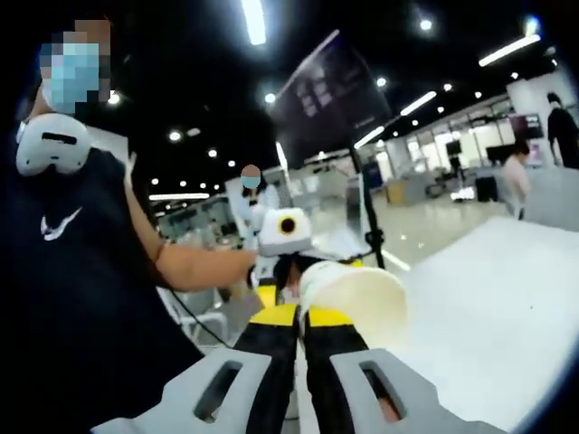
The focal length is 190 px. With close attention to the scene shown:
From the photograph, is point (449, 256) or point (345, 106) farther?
point (449, 256)

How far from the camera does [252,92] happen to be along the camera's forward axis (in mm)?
2389

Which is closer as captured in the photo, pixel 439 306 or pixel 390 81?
pixel 439 306

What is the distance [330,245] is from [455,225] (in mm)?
3458

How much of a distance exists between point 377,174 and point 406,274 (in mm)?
5849

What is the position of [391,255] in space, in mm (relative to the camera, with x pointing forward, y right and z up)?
(2801, 1489, -563)

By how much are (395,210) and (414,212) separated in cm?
82.4

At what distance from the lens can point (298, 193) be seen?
6.83m

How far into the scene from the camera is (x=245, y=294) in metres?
1.47

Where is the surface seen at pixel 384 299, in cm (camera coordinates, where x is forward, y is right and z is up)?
(9.7, 4.9, -4.6)

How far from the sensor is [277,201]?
1.75 meters

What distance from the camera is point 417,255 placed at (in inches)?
97.03

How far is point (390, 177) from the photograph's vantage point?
5532mm

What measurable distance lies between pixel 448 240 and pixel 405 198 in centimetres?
266.7

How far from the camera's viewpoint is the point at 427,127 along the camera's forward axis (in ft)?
14.80

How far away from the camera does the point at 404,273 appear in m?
0.63

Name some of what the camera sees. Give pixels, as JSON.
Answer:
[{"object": "paper cup", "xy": [354, 298]}]

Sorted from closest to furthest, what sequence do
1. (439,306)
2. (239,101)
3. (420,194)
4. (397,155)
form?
(439,306) → (239,101) → (420,194) → (397,155)
